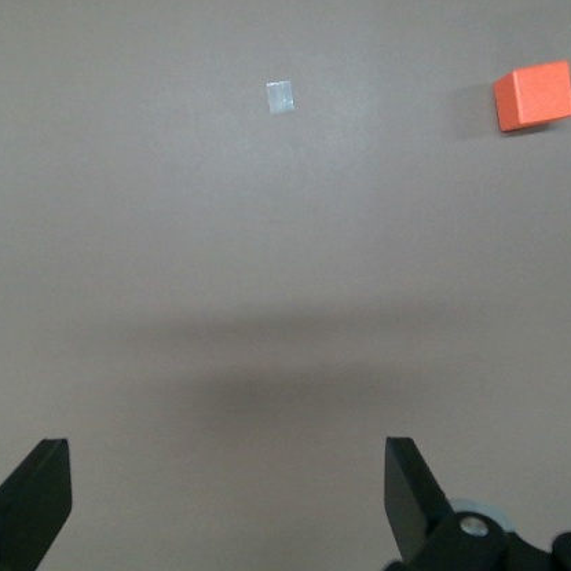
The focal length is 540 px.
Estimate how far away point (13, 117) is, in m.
0.55
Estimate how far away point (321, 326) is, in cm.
54.6
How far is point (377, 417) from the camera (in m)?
0.55
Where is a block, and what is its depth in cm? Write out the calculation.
Pixel: (535, 95)
Endpoints: (528, 66), (539, 122)
Apparent size = sqrt((539 - 528)^2 + (122 - 66)^2) = 57 px
Real size: about 5.3 cm
Depth = focal length * real size / apparent size = 540 * 5.3 / 57 = 50.2 cm
